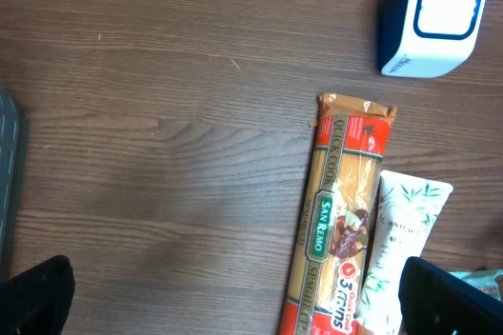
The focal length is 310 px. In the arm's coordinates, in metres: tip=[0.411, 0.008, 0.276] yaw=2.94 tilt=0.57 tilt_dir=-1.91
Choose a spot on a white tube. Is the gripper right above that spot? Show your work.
White tube: at (412, 195)
Going straight down, the gripper lands at: (211, 216)
Error right in the picture ~ 0.234 m
Error up in the picture ~ 0.028 m
Picture right, in the arm's axes = (cos(yaw), sin(yaw)) = (cos(2.94), sin(2.94)) = (-0.980, 0.200)
Picture up, in the arm's axes = (-sin(yaw), cos(yaw)) = (-0.200, -0.980)
Move = error right * picture right + error up * picture up = 0.234 * (-0.980, 0.200) + 0.028 * (-0.200, -0.980) = (-0.235, 0.019) m
Goal = tip + move = (0.411, 0.008) + (-0.235, 0.019) = (0.176, 0.027) m
Length of the move = sqrt((-0.235)**2 + 0.019**2) = 0.236 m
Lined up (within 0.02 m)? 0.236 >= 0.02, so no
